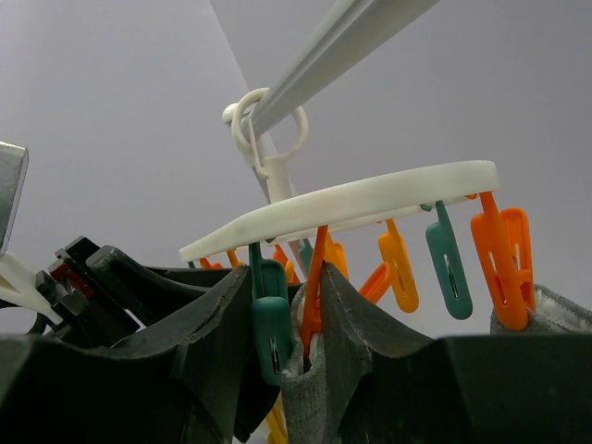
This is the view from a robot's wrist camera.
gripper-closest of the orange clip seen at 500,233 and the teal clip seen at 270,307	teal clip
